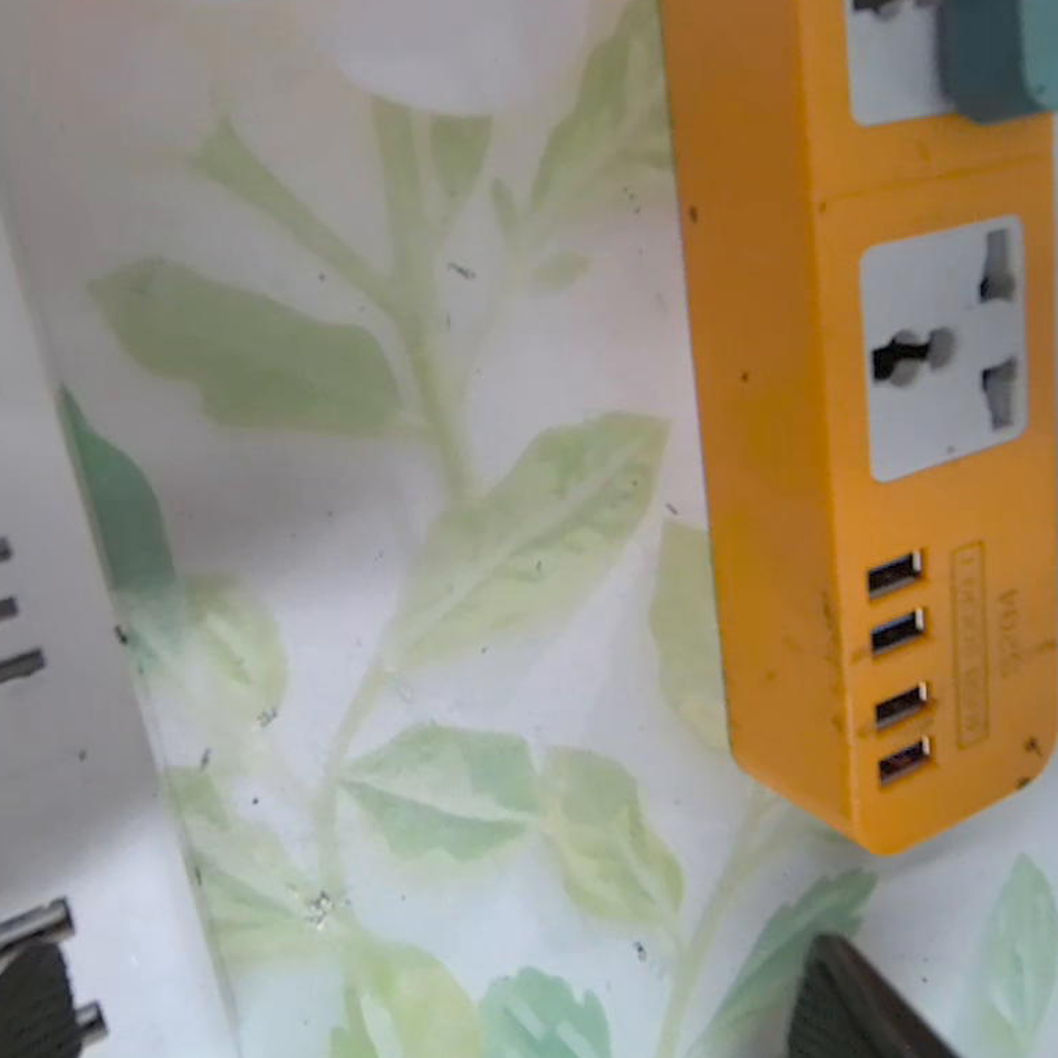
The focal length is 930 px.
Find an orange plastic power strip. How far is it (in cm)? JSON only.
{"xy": [891, 583], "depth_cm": 15.4}
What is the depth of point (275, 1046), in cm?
15.4
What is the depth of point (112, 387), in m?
0.129
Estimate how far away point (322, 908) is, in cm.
15.3
